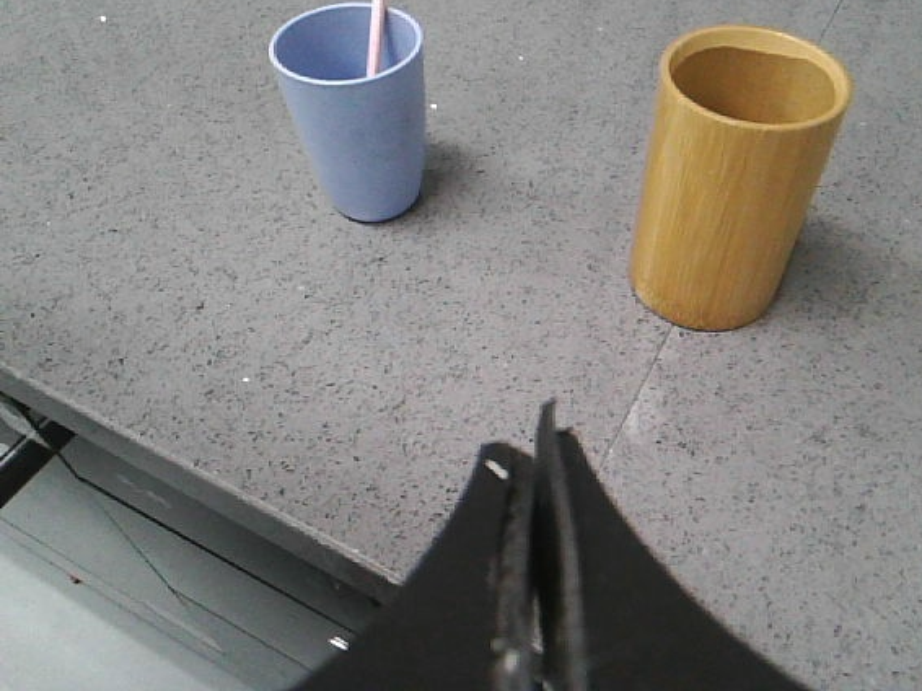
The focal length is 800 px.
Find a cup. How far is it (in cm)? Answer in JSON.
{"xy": [751, 100], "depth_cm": 39.6}
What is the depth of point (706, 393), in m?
0.395
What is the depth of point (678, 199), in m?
0.368
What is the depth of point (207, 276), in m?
0.451
